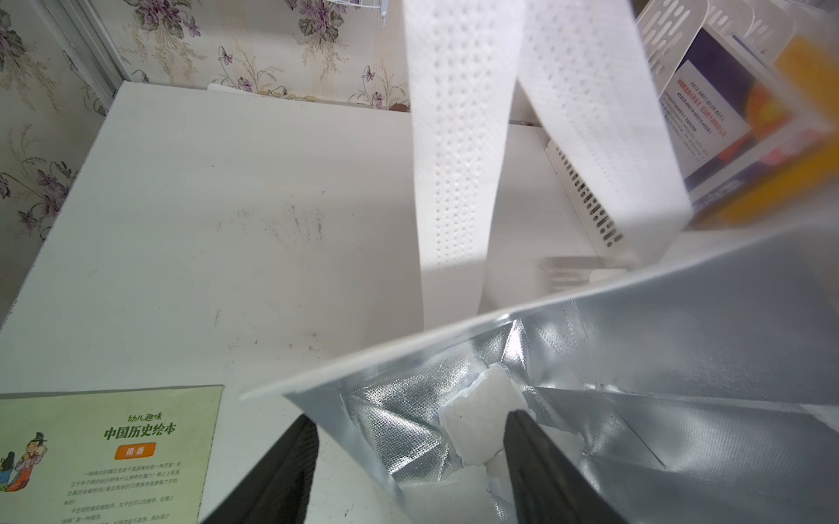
1. Left or right: which way must the jaws travel to line up with the green booklet at (105, 449)?
Options: left | right
left
2. Tell me whether the hand should shift up or down, as the wrist camera sees it, to point at the green booklet at (105, 449).
Options: down | up
down
